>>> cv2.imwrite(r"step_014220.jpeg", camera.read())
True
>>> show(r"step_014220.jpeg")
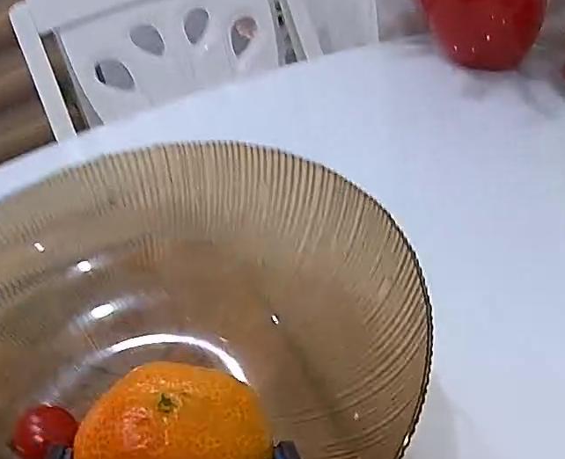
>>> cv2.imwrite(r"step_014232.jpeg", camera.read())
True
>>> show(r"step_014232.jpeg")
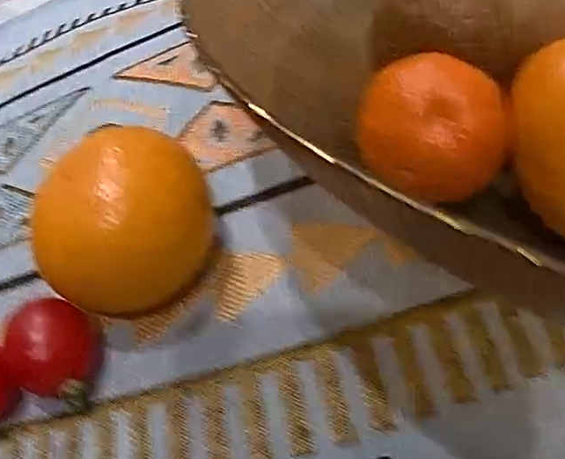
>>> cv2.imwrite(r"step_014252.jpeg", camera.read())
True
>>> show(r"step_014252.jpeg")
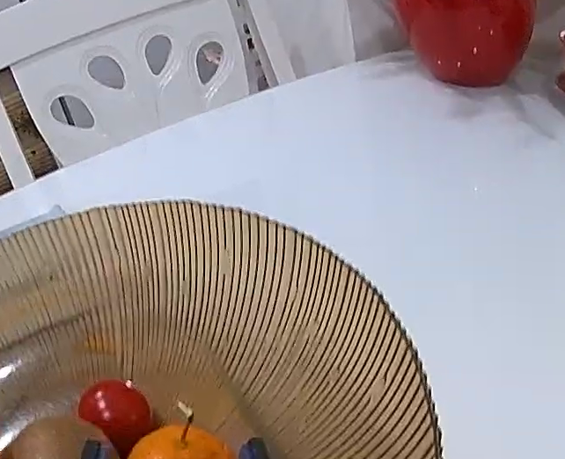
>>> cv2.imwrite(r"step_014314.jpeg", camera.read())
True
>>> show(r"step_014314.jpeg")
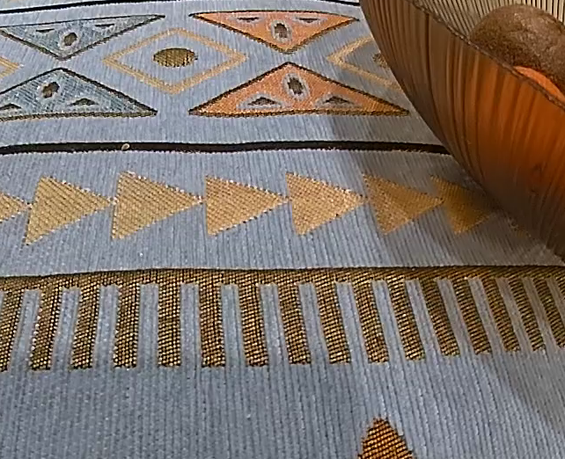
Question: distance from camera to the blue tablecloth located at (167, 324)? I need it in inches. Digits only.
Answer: 5

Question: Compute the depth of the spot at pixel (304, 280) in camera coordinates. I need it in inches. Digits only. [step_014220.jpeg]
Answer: 11

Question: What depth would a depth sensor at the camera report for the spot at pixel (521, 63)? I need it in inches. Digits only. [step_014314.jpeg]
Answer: 7

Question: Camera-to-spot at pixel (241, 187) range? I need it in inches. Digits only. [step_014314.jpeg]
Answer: 7

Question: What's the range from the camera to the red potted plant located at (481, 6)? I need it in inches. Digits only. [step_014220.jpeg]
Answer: 20

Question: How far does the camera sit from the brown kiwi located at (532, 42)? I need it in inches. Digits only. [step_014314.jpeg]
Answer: 7

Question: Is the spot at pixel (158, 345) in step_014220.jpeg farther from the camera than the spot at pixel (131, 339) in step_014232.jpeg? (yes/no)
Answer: Yes

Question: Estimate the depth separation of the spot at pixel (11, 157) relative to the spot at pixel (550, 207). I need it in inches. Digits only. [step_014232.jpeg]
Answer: 4

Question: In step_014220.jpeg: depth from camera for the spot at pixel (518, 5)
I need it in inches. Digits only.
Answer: 20

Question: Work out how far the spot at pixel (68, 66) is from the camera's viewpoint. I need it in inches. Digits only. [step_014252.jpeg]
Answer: 23

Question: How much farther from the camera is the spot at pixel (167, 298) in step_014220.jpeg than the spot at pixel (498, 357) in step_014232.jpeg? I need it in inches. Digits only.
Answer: 7

